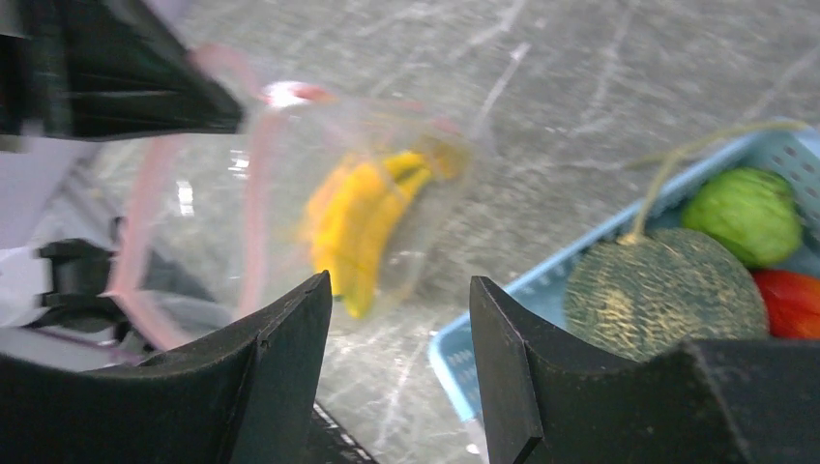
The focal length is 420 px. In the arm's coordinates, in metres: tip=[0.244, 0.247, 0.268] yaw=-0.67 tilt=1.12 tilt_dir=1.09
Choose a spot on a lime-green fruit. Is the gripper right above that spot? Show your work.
Lime-green fruit: at (742, 210)
Going straight down, the gripper lands at: (513, 306)
Gap right in the picture ≈ 0.165 m
Gap up in the picture ≈ 0.059 m
Picture right, in the arm's axes = (cos(yaw), sin(yaw)) = (cos(-0.67), sin(-0.67)) = (0.784, -0.621)
Picture up, in the arm's axes = (-sin(yaw), cos(yaw)) = (0.621, 0.784)
Move = gap right × picture right + gap up × picture up = 0.165 × (0.784, -0.621) + 0.059 × (0.621, 0.784) = (0.166, -0.056) m
Goal = tip + move = (0.244, 0.247) + (0.166, -0.056) = (0.410, 0.191) m
Distance to move = √(0.166² + (-0.056)²) = 0.175 m
Lined up (within 0.02 m)? 0.175 ≥ 0.02, so no
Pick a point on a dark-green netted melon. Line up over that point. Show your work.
Dark-green netted melon: at (661, 289)
Going straight down, the gripper lands at: (513, 306)
Gap right in the picture ≈ 0.103 m
Gap up in the picture ≈ 0.005 m
Picture right, in the arm's axes = (cos(yaw), sin(yaw)) = (cos(-0.67), sin(-0.67)) = (0.784, -0.621)
Picture up, in the arm's axes = (-sin(yaw), cos(yaw)) = (0.621, 0.784)
Move = gap right × picture right + gap up × picture up = 0.103 × (0.784, -0.621) + 0.005 × (0.621, 0.784) = (0.084, -0.060) m
Goal = tip + move = (0.244, 0.247) + (0.084, -0.060) = (0.328, 0.187) m
Distance to move = √(0.084² + (-0.060)²) = 0.103 m
Lined up already (within 0.02 m)? 0.103 ≥ 0.02, so no
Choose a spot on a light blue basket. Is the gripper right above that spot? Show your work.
Light blue basket: at (784, 152)
Going straight down, the gripper lands at: (513, 306)
Gap right in the picture ≈ 0.194 m
Gap up in the picture ≈ 0.098 m
Picture right, in the arm's axes = (cos(yaw), sin(yaw)) = (cos(-0.67), sin(-0.67)) = (0.784, -0.621)
Picture up, in the arm's axes = (-sin(yaw), cos(yaw)) = (0.621, 0.784)
Move = gap right × picture right + gap up × picture up = 0.194 × (0.784, -0.621) + 0.098 × (0.621, 0.784) = (0.213, -0.044) m
Goal = tip + move = (0.244, 0.247) + (0.213, -0.044) = (0.457, 0.203) m
Distance to move = √(0.213² + (-0.044)²) = 0.217 m
Lined up (within 0.02 m)? 0.217 ≥ 0.02, so no
